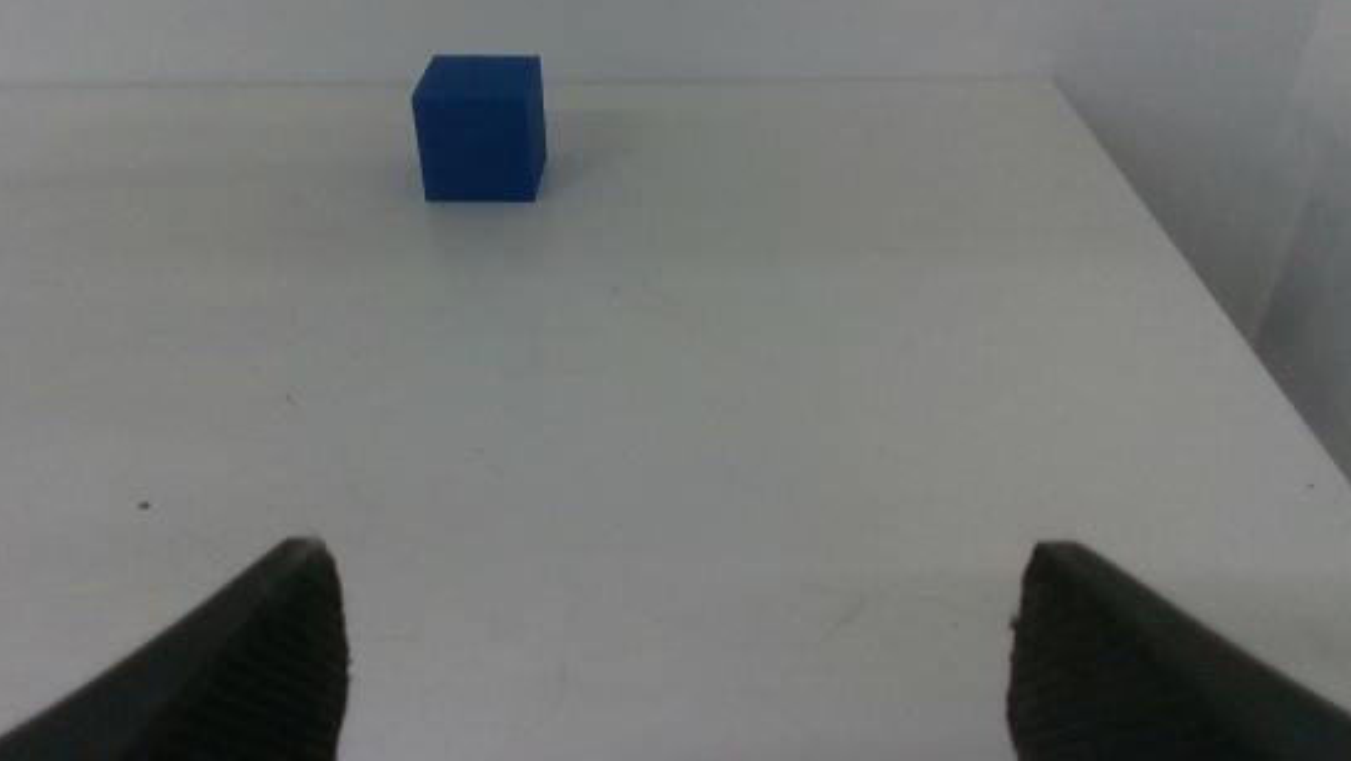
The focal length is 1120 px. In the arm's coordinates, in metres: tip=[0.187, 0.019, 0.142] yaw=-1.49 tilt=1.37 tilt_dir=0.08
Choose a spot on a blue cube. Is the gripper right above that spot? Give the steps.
Blue cube: pixel (480, 127)
Where the gripper would land: below the picture
Offset right in the picture ~ -0.072 m
Offset up in the picture ~ 0.381 m
Picture right, in the arm's axes = (cos(yaw), sin(yaw)) = (cos(-1.49), sin(-1.49)) = (0.081, -0.997)
Picture up, in the arm's axes = (-sin(yaw), cos(yaw)) = (0.997, 0.081)
Move = offset right * picture right + offset up * picture up = -0.072 * (0.081, -0.997) + 0.381 * (0.997, 0.081) = (0.374, 0.103) m
New position = tip + move = (0.187, 0.019) + (0.374, 0.103) = (0.561, 0.122) m
Length of the move = sqrt(0.374**2 + 0.103**2) = 0.388 m
Lined up (within 0.02 m)? 0.388 >= 0.02, so no
